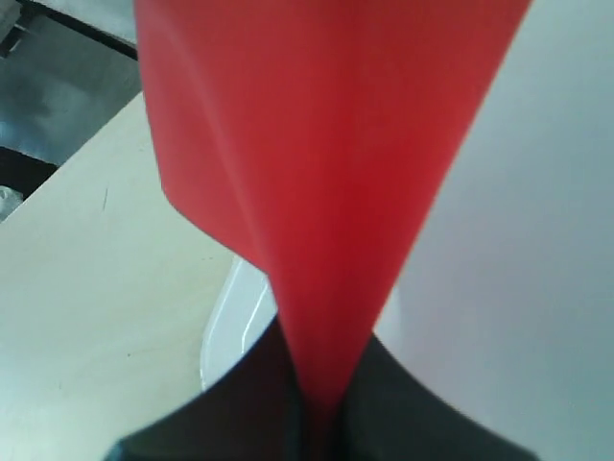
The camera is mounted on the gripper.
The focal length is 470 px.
How far is the surface at x=119, y=204 from where the picture was taken? Use millimetres. 339
How far do you reckon the surface at x=199, y=362 is from the surface at x=106, y=199? Use millimetres. 175
which one is more distant the surface at x=27, y=212 or the surface at x=106, y=199 surface at x=27, y=212
the surface at x=199, y=362 or the surface at x=191, y=407 nearer to camera surface at x=191, y=407
The surface at x=27, y=212 is how far from the surface at x=23, y=276? Use millimetres. 71
Find the real distance, not the image one, between the surface at x=540, y=229 and the surface at x=119, y=204. Use millimetres. 282
